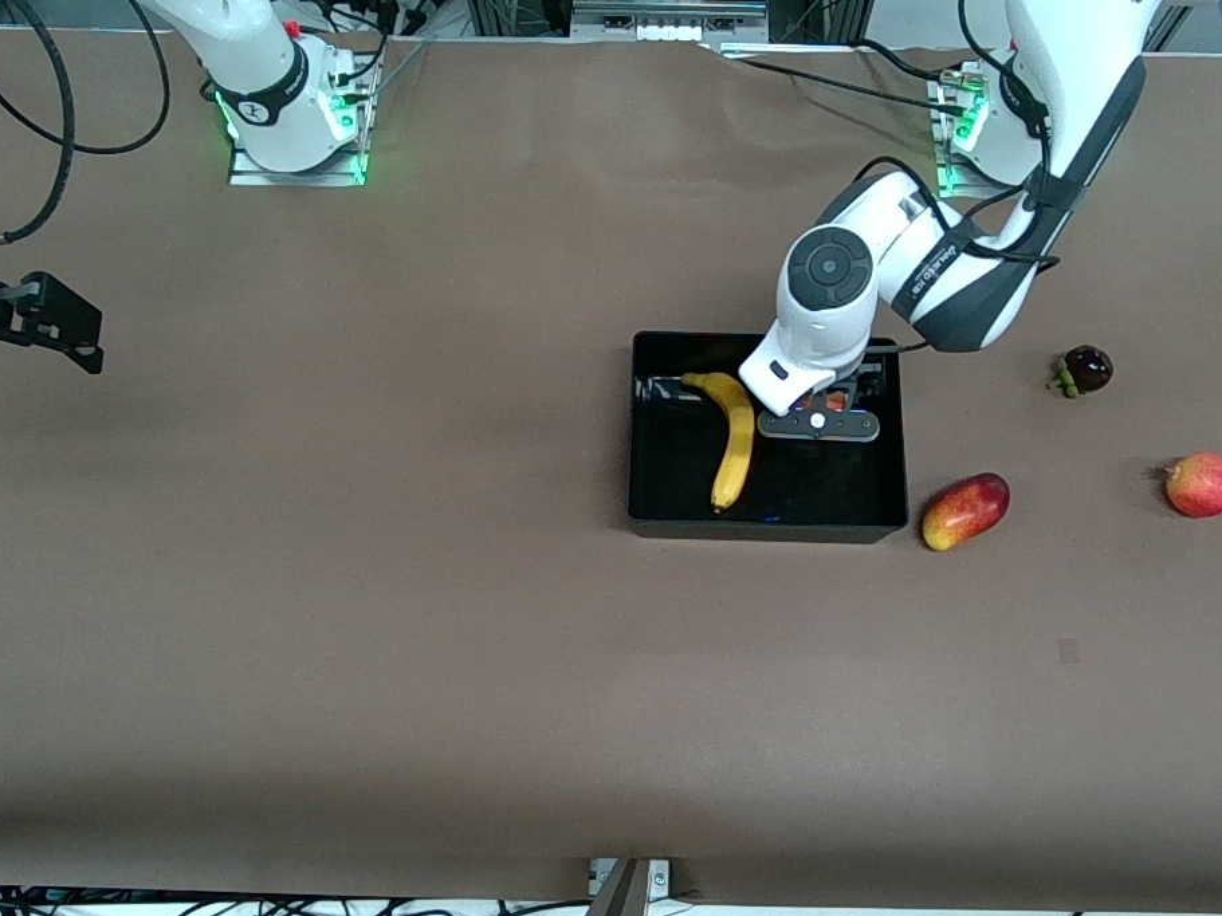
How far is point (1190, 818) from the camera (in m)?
0.991
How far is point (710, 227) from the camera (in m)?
1.224
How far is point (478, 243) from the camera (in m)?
1.229
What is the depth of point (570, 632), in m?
1.051
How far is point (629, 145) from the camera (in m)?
1.270
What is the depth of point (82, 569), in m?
1.074
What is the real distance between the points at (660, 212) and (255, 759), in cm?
86.8
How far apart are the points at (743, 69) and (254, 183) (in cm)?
73.2
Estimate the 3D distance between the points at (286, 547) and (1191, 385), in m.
1.192
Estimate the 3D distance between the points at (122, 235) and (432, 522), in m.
0.632
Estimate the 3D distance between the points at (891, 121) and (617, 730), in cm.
95.3
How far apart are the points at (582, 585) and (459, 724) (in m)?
0.216
